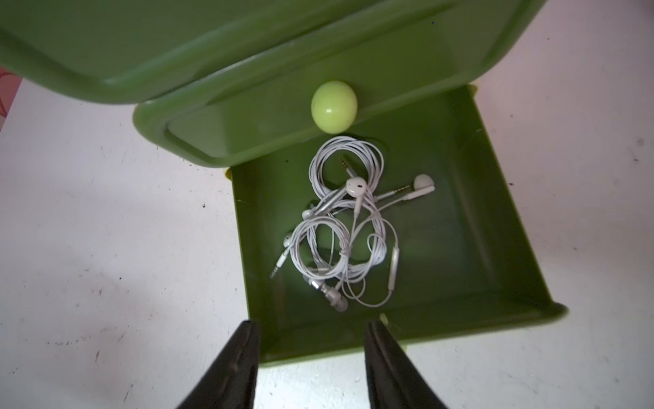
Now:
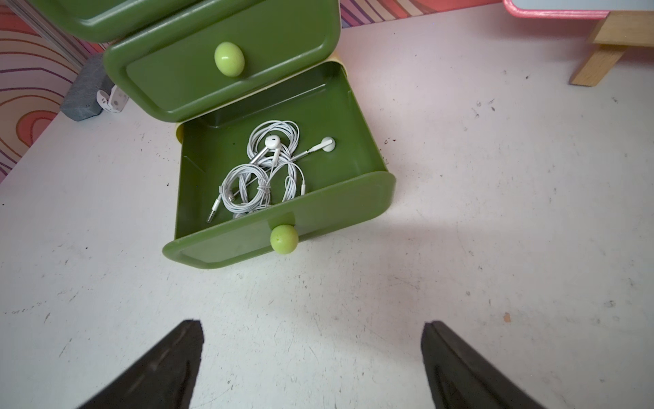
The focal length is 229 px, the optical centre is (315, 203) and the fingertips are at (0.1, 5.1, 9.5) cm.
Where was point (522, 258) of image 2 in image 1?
out of view
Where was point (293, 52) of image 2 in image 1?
[426, 81]
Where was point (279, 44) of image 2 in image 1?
[411, 74]
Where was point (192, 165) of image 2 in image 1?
[245, 205]
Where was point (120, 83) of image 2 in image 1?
[159, 142]
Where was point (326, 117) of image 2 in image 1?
[419, 137]
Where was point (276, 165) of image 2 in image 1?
[359, 219]
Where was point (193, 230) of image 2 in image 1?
[263, 294]
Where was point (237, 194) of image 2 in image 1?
[305, 246]
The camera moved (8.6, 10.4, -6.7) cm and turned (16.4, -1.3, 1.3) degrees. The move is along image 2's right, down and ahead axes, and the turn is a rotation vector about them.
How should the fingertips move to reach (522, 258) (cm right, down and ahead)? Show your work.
Same point in image 1: out of view, so can't triangulate
Depth by eye ~ 18.1 cm
Right of the camera ~ 16.4 cm
Down from the camera ~ 4.1 cm
From the fingertips = (right, down, depth) - fingertips = (16.4, 4.1, 18.1) - (0.1, 5.1, 9.5) = (16.3, -1.0, 8.6) cm
Would the fingertips close on that exact spot? no
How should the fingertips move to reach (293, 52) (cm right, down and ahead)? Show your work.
Same point in image 1: (426, 81)
Lens distortion: small
Without the rotation = (426, 81) rotated by (-16.4, 1.3, -1.3) degrees = (419, 153)
Parallax in x = 419 - 293 = 126 px
Pixels from centre = 419 - 315 = 104 px
Depth = (focal length * move right - pixels from centre * move ahead) / parallax = (229 * 8.6 - 104 * (-6.7)) / 126 = (1969.4 - (-696.8)) / 126 = 2666.2 / 126 = 21.2 cm
Right of the camera ~ -2.0 cm
Down from the camera ~ -13.0 cm
From the fingertips = (right, down, depth) - fingertips = (-2.0, -13.0, 21.2) - (0.1, 5.1, 9.5) = (-2.1, -18.1, 11.7) cm
Would the fingertips close on that exact spot? no
